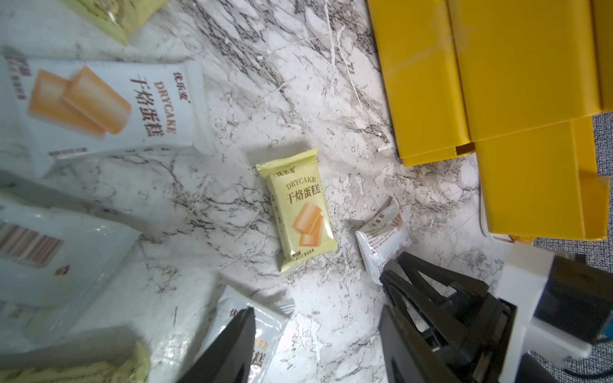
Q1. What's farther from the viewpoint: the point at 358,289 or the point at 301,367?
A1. The point at 358,289.

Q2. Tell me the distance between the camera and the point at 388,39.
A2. Close to 22 cm.

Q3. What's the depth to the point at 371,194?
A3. Close to 23 cm.

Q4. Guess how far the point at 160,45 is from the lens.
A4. Depth: 14 cm.

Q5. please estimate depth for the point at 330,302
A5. About 19 cm from the camera.

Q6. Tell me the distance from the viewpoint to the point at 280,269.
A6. 17 cm, roughly.

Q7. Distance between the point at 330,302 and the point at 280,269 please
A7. 6 cm or so.

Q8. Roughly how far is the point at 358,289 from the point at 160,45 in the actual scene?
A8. About 23 cm, straight-line.

